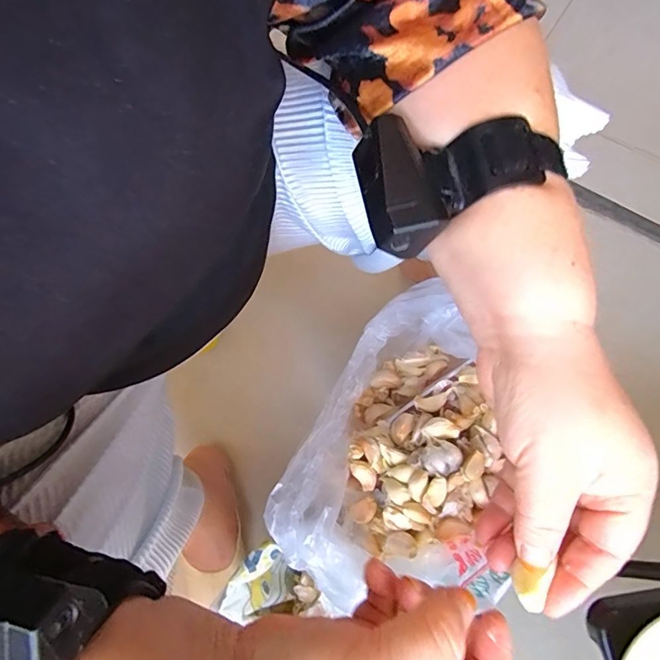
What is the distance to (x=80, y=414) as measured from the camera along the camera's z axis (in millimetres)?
351

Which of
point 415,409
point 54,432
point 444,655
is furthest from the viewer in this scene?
point 415,409

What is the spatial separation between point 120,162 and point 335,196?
0.690ft

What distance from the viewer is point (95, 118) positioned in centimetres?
17.9

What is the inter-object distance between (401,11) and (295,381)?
53.2 cm

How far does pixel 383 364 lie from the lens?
18.98 inches

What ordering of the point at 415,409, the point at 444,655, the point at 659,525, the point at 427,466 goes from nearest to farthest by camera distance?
the point at 444,655, the point at 427,466, the point at 415,409, the point at 659,525

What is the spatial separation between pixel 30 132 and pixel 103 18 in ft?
0.167

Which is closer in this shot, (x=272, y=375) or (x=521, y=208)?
(x=521, y=208)

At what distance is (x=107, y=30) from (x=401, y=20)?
0.458ft

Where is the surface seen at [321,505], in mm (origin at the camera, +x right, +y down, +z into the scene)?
(-7, 152, 388)

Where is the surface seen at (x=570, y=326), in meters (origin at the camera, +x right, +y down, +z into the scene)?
(0.110, -0.002, 0.204)

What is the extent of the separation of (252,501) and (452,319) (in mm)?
449

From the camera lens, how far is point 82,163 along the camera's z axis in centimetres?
18.4

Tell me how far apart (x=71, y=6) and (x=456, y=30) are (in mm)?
167

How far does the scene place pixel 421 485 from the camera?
38.3cm

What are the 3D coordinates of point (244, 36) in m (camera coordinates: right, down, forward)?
(-0.036, -0.125, 0.191)

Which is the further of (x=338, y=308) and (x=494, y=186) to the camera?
(x=338, y=308)

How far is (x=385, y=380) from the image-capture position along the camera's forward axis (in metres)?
0.460

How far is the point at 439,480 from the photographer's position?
0.379m

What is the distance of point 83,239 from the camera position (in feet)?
0.645

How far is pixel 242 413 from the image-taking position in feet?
2.288

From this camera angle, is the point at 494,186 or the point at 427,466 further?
the point at 427,466
